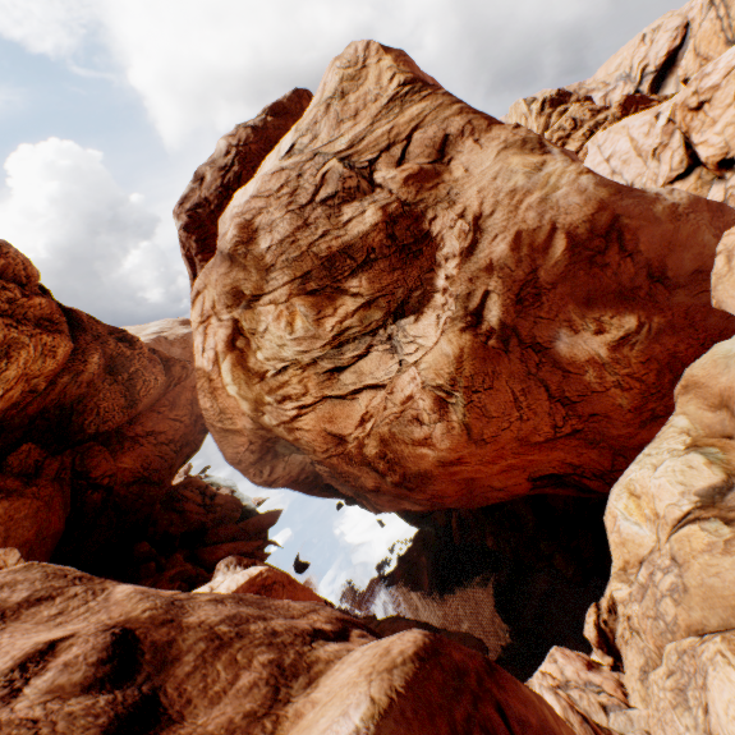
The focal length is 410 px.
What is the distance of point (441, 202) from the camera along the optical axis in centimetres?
1908

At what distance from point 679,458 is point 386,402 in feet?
34.4

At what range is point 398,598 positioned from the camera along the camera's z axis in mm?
32096

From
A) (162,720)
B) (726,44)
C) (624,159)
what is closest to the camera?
(162,720)

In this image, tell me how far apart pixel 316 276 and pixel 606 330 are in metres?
13.0

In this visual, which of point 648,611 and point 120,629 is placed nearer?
point 120,629

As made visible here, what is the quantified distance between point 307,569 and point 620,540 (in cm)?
3220

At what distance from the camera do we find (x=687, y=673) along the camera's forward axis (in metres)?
7.87

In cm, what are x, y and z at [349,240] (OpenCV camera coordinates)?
(-87, -608, 1931)

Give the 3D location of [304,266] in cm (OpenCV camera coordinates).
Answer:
(-316, -511, 2029)

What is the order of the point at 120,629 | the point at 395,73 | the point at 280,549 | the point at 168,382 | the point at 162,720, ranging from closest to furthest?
the point at 162,720 → the point at 120,629 → the point at 395,73 → the point at 168,382 → the point at 280,549

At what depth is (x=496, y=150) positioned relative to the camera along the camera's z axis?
63.0 ft

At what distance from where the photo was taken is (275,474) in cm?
2416

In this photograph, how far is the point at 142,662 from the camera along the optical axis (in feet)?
12.2

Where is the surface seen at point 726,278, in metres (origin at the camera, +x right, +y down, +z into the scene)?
(7.78, -1.96, 9.00)

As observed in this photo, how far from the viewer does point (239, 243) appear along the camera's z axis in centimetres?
2171

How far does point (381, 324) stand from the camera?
19.6 metres

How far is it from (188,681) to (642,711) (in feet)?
39.6

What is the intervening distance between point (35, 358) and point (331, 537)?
2991 cm

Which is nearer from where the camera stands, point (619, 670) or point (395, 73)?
point (619, 670)

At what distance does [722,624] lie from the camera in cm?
848

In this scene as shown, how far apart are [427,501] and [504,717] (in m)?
16.7

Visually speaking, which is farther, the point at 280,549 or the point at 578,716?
the point at 280,549
